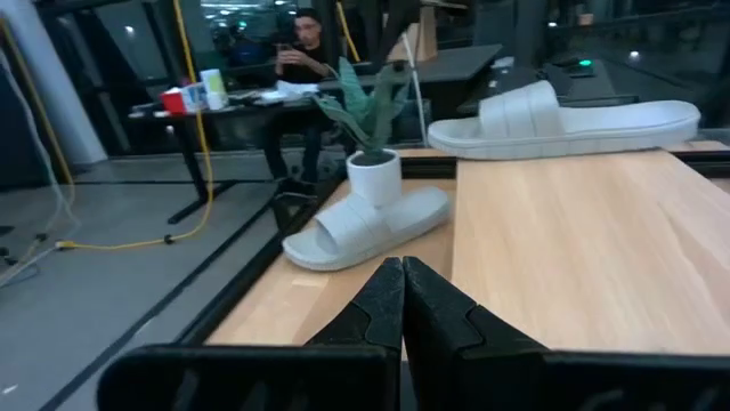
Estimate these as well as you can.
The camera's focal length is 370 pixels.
### Does a leftward nudge carry the light grey slide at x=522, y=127 toward the centre or away from the centre of the image?
toward the centre

### Suppose you stand behind the camera facing the same way. Which shoulder, right or left, is the light grey slide farther from?
left

